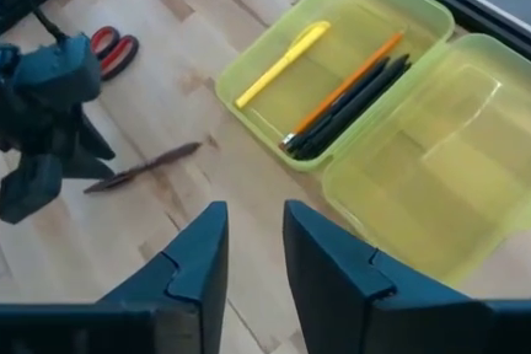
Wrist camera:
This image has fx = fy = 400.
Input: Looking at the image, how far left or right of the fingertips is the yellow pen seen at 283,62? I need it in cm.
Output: 5.2 cm right
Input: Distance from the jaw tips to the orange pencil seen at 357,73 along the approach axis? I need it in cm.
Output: about 32.2 cm
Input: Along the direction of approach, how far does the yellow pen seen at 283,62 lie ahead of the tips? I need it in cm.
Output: about 34.5 cm
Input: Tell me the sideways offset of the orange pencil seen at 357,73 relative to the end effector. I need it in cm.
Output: 12.6 cm right
